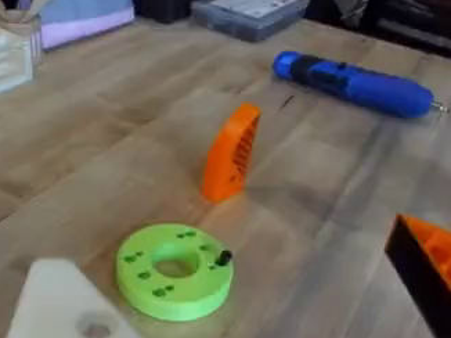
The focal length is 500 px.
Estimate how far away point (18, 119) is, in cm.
56.4
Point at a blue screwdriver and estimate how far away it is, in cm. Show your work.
Pixel: (382, 92)
Opposite edges: (273, 65), (444, 108)
Apparent size = √((444 − 273)² + (108 − 65)²) = 176 px
True size ≈ 23.5 cm
Depth = focal length × true size ÷ apparent size = 500 × 23.5 ÷ 176 = 66.8 cm
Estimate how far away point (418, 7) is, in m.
1.710
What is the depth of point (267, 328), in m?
0.360
